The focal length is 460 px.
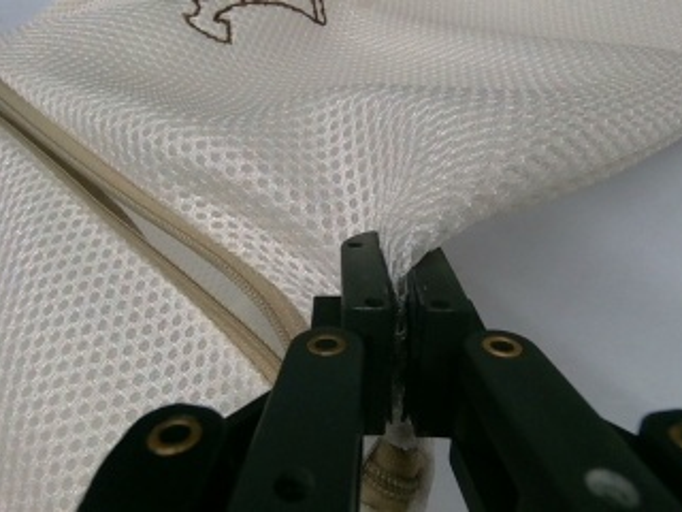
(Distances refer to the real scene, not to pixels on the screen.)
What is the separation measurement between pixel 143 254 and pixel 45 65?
11.5 cm

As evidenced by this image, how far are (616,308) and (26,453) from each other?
186 millimetres

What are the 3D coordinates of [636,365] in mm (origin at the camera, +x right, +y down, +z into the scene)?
(104, 39, 160)

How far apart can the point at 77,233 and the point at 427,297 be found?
10.4cm

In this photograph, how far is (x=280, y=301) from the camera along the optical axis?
10.8 centimetres

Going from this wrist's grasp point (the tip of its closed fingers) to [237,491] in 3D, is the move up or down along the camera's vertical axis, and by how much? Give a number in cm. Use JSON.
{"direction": "down", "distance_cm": 1.8}

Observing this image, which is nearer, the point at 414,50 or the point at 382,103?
the point at 382,103

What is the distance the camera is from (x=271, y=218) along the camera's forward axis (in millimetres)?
124

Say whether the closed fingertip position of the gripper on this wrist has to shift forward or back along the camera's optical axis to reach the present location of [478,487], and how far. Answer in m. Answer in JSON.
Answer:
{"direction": "back", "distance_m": 0.044}

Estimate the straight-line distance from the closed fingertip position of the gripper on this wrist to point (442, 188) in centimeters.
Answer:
2.6

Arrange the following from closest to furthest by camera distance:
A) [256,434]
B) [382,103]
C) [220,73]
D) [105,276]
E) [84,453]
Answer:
[256,434], [84,453], [105,276], [382,103], [220,73]

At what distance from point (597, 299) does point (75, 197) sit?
0.185 meters

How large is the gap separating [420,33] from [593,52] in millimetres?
84

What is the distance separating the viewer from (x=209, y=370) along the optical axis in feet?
0.326

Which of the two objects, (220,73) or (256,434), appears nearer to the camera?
(256,434)

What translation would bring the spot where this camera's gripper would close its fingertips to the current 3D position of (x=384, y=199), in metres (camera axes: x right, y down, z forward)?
(0.001, -0.021, 0.008)

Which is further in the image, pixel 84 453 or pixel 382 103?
pixel 382 103

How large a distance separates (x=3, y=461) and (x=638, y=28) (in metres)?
0.293

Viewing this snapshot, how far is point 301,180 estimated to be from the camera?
13.1 centimetres

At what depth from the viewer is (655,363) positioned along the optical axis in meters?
0.159

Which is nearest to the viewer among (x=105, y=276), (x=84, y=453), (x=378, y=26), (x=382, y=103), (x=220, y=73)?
(x=84, y=453)

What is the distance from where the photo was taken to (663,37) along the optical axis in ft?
0.706

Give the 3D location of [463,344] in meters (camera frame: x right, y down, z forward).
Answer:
(0.019, 0.014, 0.073)

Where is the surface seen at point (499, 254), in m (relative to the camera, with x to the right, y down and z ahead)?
(0.065, 0.000, 0.188)

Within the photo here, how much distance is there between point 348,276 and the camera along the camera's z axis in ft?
0.291

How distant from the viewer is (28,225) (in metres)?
0.142

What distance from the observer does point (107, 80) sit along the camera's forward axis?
0.184 metres
